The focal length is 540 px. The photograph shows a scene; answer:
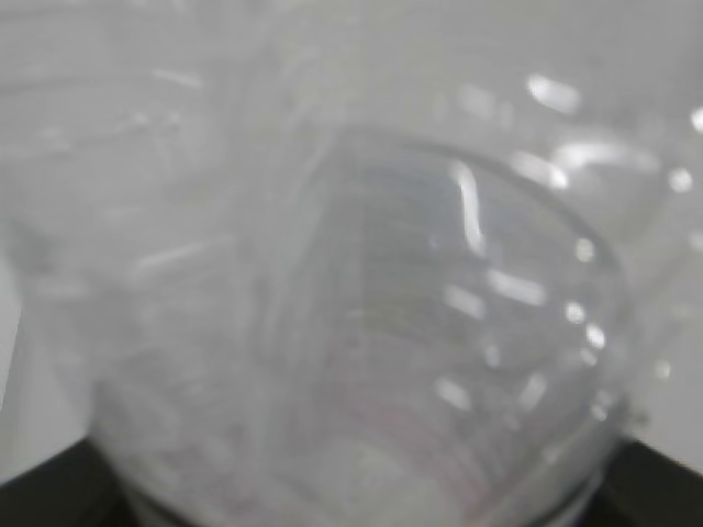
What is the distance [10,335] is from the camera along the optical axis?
0.371m

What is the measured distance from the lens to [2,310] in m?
0.359

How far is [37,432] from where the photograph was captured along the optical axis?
1.194ft

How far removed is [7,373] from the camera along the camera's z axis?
1.226 ft

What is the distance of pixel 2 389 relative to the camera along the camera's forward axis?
37.1 cm

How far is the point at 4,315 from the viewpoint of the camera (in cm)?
36.2

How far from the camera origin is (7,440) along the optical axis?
0.362 m

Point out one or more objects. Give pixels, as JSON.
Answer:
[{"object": "bottle", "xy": [363, 329]}]

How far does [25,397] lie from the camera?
0.370 metres
